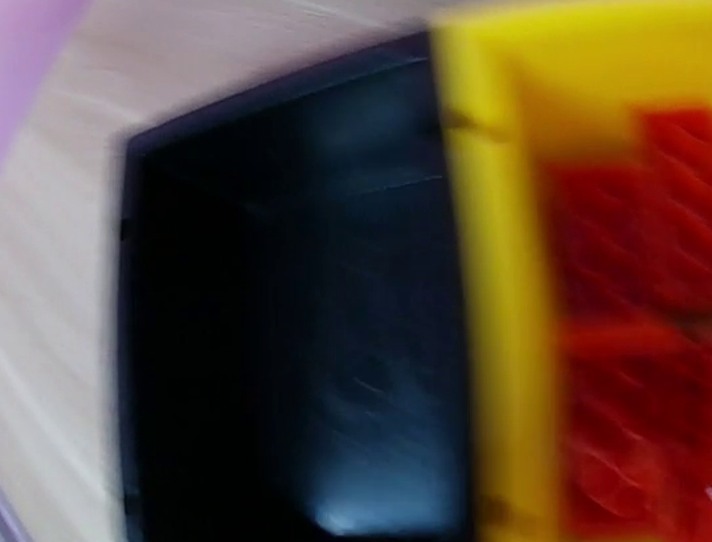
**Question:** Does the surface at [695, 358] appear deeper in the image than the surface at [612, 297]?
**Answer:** no

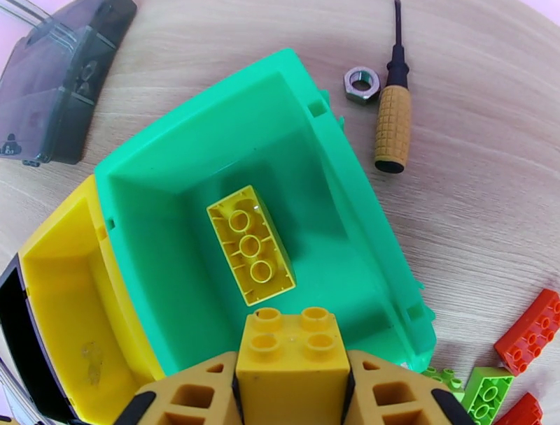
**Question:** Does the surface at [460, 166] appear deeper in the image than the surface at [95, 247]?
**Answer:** no

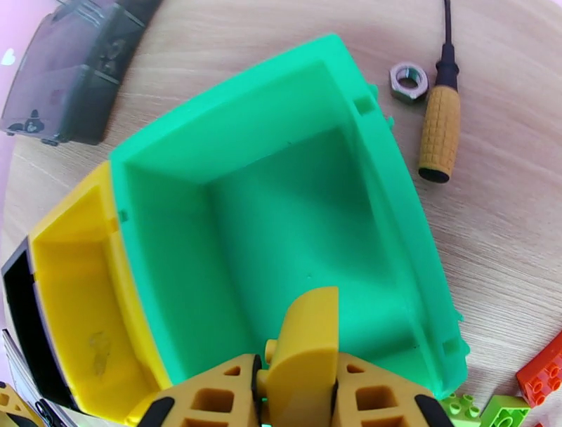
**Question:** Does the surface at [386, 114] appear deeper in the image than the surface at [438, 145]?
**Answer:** yes

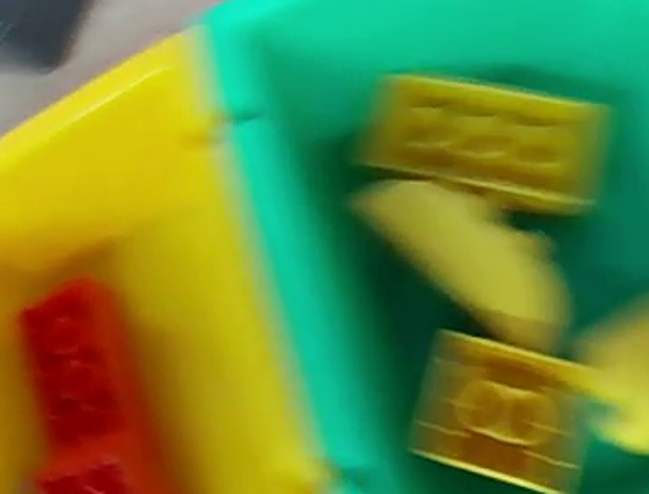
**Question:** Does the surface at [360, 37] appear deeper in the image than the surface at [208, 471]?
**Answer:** no

